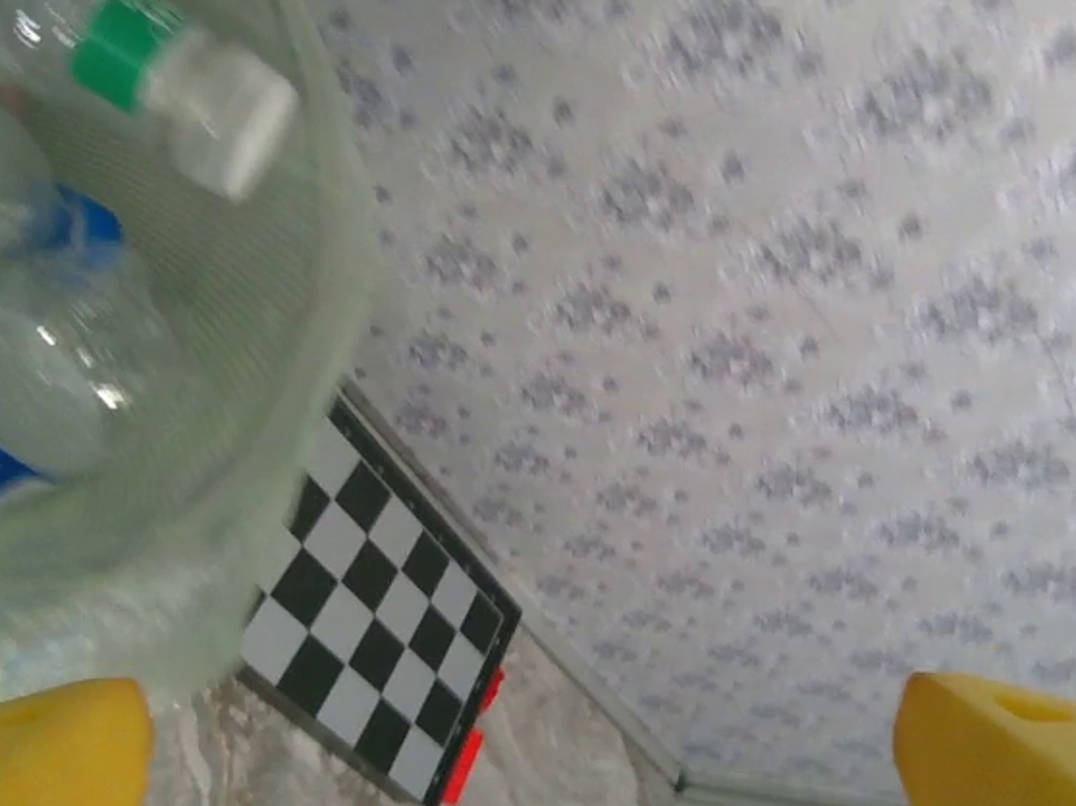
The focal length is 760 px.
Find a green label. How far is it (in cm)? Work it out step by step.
Position in the image: (137, 24)
Edge pixels: (91, 23), (152, 60)
Apparent size = √((152 − 91)² + (60 − 23)²) = 71 px
Actual size ≈ 1.8 cm
Depth = focal length × actual size ÷ apparent size = 760 × 1.8 ÷ 71 = 19.3 cm
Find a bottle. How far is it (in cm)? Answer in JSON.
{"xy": [29, 386], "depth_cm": 20.4}
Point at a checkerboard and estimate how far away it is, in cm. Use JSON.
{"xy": [380, 627], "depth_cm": 54.1}
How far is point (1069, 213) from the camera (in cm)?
32.2
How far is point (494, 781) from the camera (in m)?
0.670
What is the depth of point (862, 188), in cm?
34.6
